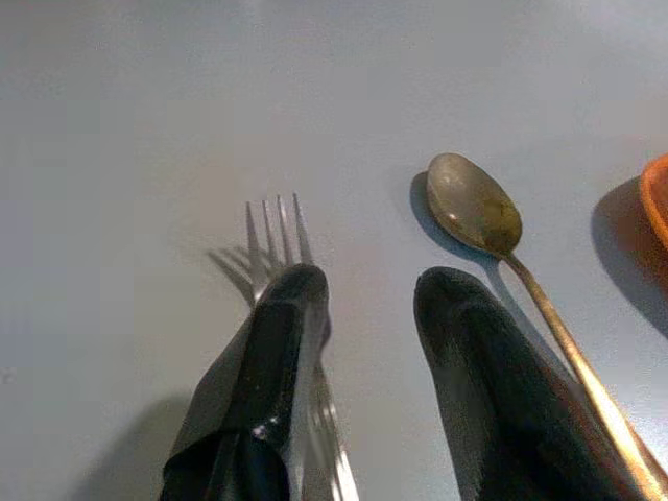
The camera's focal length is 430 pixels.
the point at 277,362 to the silver metal fork at 259,273 dist - 105 millimeters
foreground pick, the point at 277,362 vs the silver metal fork at 259,273 - the point at 277,362
true distance the point at 567,343 to the point at 115,385 - 156 millimeters
the point at 102,368 camera distance - 138 millimeters
which nearer the point at 567,343 vs the point at 90,471 - the point at 90,471
the point at 115,385 vs the point at 284,212 nearer - the point at 115,385
the point at 327,410 depth value - 133 millimeters
Euclidean the point at 102,368–the point at 284,212 - 96 millimeters
